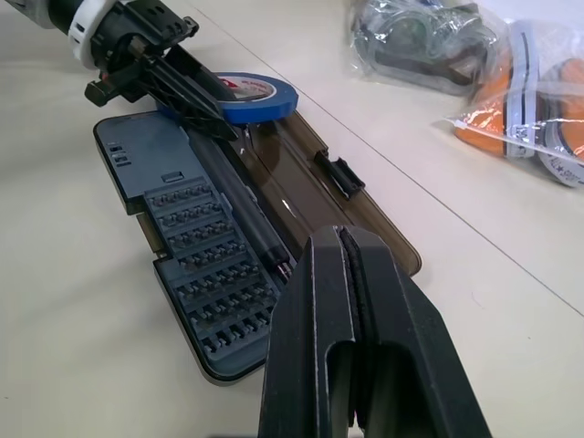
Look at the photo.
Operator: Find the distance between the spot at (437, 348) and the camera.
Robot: 0.059 metres or so.
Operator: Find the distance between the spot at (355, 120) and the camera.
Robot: Roughly 0.388 metres.
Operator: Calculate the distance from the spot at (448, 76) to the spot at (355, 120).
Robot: 0.169 metres or so.
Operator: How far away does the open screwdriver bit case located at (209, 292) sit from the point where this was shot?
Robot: It's 0.201 metres away.
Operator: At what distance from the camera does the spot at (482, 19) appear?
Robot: Depth: 0.445 metres.
